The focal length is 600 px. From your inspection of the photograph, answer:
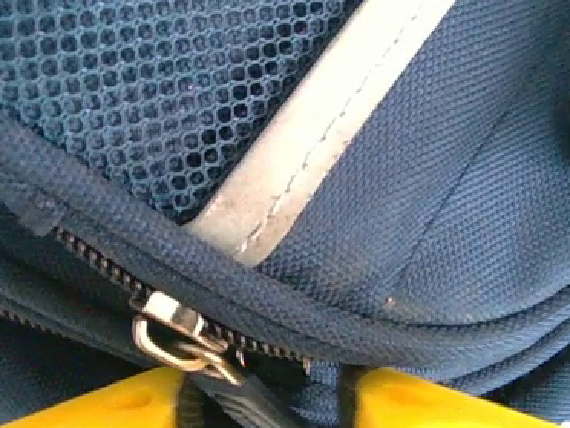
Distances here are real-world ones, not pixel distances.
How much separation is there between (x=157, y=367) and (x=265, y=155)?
39 millimetres

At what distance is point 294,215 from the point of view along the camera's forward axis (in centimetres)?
7.5

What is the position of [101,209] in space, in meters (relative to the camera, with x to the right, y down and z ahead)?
(-0.020, -0.001, 0.065)

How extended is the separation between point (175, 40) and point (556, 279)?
0.233ft

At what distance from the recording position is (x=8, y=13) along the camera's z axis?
6.0cm

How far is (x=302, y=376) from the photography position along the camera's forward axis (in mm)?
89

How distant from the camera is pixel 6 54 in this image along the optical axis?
0.061 m

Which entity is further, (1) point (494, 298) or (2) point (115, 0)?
(1) point (494, 298)

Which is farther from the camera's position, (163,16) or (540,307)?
(540,307)

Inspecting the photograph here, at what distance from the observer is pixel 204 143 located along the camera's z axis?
0.234ft

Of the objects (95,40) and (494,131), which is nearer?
(95,40)

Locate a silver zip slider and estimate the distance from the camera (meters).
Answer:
[170,339], 0.076 meters

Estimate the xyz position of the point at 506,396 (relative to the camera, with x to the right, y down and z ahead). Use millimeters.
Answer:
(46, 37, 129)

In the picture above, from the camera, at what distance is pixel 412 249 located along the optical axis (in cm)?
8.6

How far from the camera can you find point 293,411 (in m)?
0.091

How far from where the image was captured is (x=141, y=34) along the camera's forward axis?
6.6 centimetres

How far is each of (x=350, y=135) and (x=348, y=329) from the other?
0.025 meters
